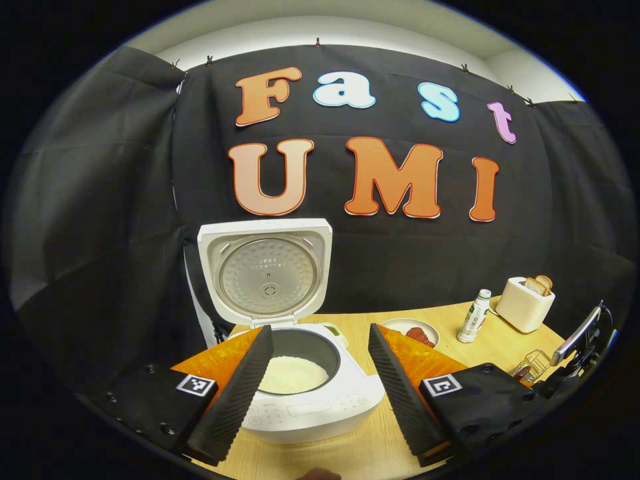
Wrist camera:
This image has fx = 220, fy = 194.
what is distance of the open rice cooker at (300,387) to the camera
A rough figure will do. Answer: Close to 34 cm.
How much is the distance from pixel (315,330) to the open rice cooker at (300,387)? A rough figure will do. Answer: About 15 cm.
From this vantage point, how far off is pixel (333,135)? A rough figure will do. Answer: Its depth is about 64 cm.
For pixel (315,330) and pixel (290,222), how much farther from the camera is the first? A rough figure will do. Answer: 6 cm more distance.
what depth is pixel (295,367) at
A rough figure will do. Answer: I'd estimate 40 cm.
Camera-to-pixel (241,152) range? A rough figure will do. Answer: Roughly 69 cm from the viewpoint.
